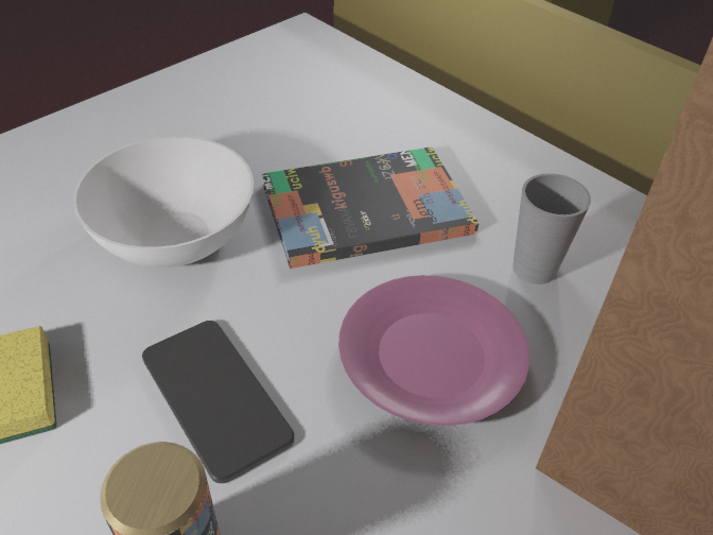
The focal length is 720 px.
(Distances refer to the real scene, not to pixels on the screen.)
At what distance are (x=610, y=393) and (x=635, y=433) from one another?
36 mm

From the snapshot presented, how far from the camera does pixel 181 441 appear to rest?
0.608 metres

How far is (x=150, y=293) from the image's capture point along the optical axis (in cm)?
72.5

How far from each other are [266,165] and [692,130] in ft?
1.947

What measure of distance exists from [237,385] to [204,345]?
5.7 cm

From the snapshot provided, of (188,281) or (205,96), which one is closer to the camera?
(188,281)

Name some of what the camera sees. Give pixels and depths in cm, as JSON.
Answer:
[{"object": "phone", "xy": [218, 401], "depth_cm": 62.7}, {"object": "cup", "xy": [544, 228], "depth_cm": 68.8}, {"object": "sponge", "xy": [10, 387], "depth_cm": 60.6}, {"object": "bowl", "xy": [164, 200], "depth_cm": 81.3}]

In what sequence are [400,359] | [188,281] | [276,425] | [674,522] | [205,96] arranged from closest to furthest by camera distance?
[674,522]
[276,425]
[400,359]
[188,281]
[205,96]

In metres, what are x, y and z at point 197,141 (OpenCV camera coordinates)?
(-0.177, -0.141, 0.799)

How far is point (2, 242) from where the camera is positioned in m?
0.770

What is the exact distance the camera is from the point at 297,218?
2.587ft

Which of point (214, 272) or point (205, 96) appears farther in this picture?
point (205, 96)

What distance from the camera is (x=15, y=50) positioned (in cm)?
234.4

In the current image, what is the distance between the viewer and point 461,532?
1.839ft

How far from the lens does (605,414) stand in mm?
512

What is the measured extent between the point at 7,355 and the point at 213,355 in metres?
0.180

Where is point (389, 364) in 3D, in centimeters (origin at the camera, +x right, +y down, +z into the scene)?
(3.1, 9.0, 66.7)

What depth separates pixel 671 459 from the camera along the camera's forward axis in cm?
49.6
